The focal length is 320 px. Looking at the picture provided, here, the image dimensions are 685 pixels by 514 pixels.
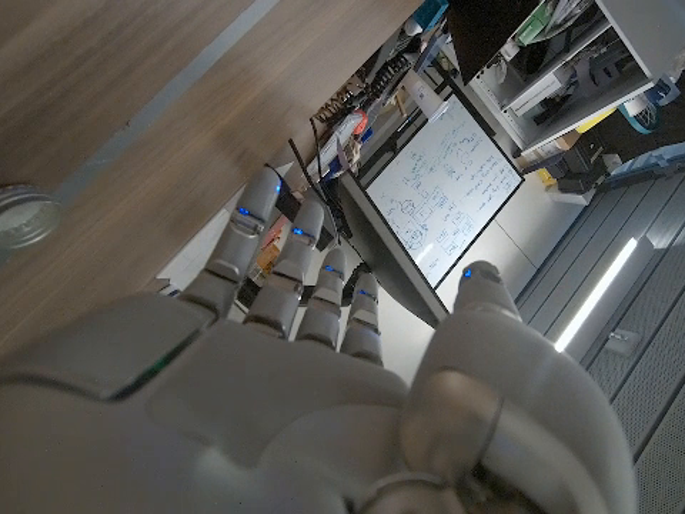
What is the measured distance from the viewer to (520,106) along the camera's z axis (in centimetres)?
210.7

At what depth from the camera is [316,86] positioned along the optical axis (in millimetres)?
434

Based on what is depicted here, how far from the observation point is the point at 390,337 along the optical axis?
7.443 feet

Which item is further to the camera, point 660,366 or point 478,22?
point 660,366

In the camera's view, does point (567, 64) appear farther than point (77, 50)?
Yes

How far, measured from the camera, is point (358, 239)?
0.697m

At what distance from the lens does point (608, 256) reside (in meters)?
1.880

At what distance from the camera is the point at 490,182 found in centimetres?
210.5

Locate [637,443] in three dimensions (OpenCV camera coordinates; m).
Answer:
(1.223, 0.714, 1.167)

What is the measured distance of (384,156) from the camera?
201.3 cm

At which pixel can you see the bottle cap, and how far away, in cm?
(13, 216), 19.7 cm

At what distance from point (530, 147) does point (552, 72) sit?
0.467 m

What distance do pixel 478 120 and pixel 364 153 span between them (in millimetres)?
837

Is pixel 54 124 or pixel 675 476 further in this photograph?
pixel 675 476

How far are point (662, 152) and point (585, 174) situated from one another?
0.434 m

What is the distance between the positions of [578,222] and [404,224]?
151.7 cm

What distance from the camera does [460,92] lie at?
208.6 centimetres

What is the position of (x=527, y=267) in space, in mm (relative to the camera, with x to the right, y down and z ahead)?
(1502, 80, 2405)
